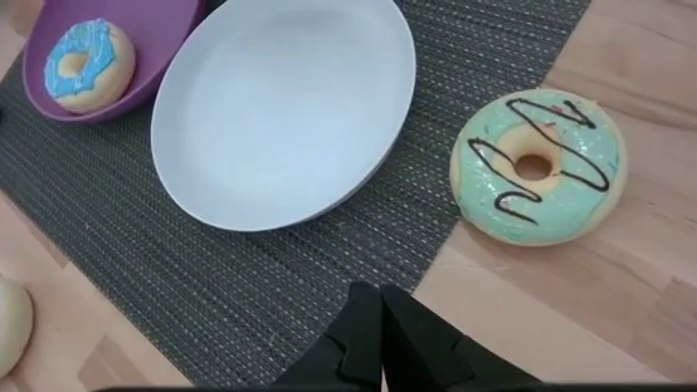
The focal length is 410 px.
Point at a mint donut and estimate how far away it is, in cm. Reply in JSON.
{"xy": [544, 123], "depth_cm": 20.4}
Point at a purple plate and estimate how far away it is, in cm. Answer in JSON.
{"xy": [157, 20], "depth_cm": 36.3}
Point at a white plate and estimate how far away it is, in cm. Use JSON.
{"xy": [286, 89], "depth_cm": 29.5}
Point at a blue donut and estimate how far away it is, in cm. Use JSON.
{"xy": [84, 39], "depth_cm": 34.3}
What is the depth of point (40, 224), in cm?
35.2
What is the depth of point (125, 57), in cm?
33.7
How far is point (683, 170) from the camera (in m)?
0.20
